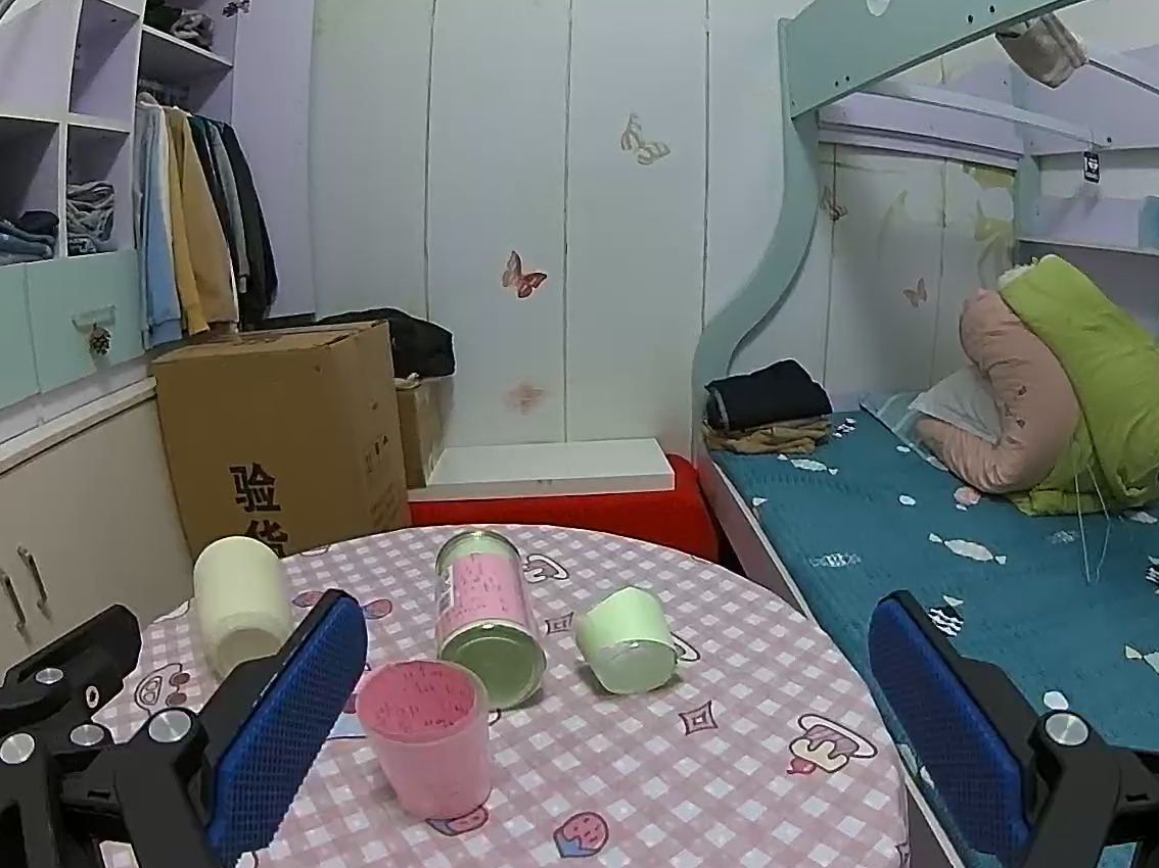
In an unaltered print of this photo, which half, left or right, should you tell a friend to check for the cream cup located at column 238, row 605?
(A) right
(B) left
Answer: B
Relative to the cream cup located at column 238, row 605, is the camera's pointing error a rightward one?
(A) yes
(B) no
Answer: A
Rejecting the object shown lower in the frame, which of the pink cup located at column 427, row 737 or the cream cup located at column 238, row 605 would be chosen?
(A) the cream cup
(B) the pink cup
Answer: A
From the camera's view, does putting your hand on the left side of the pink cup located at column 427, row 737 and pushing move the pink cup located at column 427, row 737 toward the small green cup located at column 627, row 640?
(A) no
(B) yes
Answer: B
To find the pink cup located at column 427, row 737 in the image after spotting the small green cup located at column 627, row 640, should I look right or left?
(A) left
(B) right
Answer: A
